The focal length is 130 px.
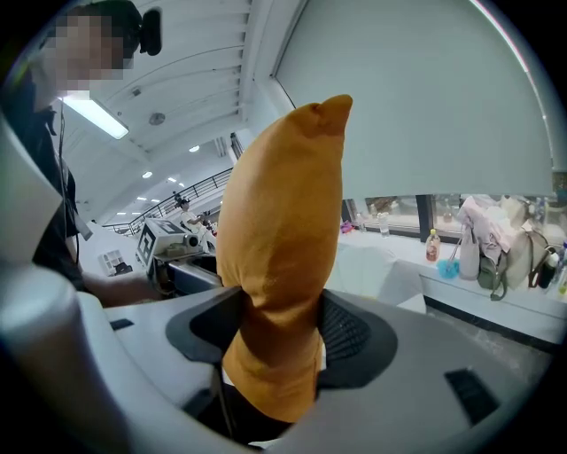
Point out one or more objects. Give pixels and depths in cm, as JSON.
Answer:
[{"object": "cushion", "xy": [278, 238], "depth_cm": 7.5}]

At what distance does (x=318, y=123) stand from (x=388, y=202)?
5.334 feet

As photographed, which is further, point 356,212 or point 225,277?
point 356,212

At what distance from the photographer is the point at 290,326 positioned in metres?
0.07

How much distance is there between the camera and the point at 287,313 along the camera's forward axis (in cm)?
7.6

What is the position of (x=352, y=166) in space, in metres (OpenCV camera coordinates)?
(0.651, -0.539, 1.116)

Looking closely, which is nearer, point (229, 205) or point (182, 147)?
point (229, 205)

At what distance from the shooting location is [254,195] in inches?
3.08

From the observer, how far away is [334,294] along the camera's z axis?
0.07 m

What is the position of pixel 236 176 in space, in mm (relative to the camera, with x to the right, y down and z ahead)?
(-33, -34, 89)

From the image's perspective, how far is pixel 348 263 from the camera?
1.00 m

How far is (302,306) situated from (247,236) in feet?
0.19

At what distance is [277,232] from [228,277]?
59 mm

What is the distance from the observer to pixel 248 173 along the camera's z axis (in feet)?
0.27

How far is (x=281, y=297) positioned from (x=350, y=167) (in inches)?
54.34

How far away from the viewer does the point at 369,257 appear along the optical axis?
901mm

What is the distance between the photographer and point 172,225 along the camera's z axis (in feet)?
0.71
